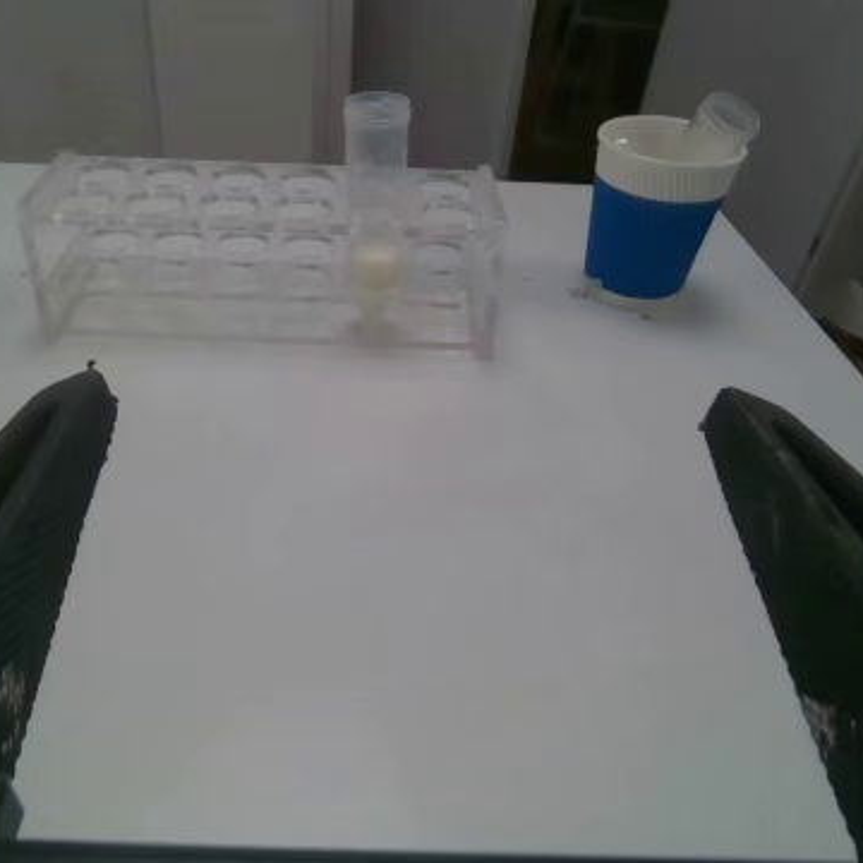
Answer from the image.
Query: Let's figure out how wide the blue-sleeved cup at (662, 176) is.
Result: 6.4 centimetres wide.
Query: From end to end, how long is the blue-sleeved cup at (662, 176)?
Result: I make the blue-sleeved cup at (662, 176) about 10.2 centimetres.
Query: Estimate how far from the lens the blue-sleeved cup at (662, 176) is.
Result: About 39.9 centimetres from the camera.
